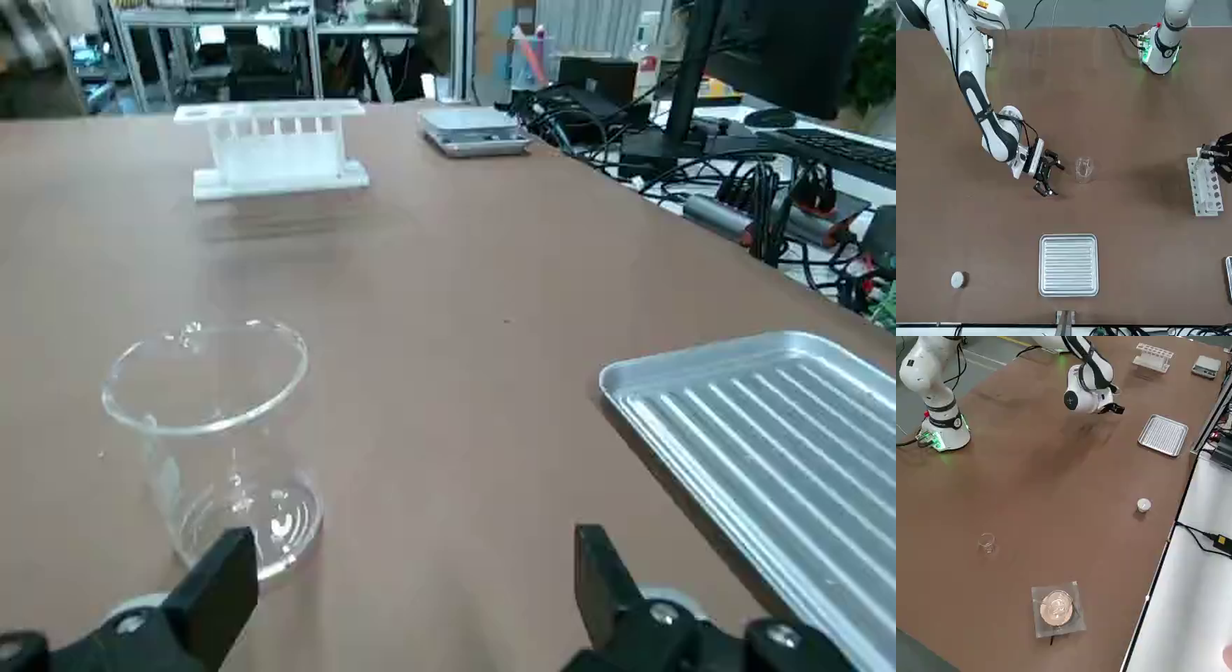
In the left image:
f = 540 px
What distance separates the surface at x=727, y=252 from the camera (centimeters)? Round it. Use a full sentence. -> The distance from the camera to the surface at x=727, y=252 is 56 centimetres.
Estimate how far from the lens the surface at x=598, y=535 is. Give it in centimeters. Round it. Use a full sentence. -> The surface at x=598, y=535 lies at roughly 13 centimetres from the camera.
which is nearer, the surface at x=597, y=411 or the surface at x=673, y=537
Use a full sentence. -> Weighing the surface at x=597, y=411 against the surface at x=673, y=537 for camera distance, the nearer is the surface at x=673, y=537.
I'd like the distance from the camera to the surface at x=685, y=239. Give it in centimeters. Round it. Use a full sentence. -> The surface at x=685, y=239 sits 59 centimetres from the camera.
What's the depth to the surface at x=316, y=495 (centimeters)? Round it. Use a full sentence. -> The distance from the camera to the surface at x=316, y=495 is 29 centimetres.
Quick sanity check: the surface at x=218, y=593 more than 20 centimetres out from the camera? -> No.
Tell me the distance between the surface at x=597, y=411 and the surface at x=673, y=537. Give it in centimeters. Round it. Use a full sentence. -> The direct distance between the surface at x=597, y=411 and the surface at x=673, y=537 works out to 10 centimetres.
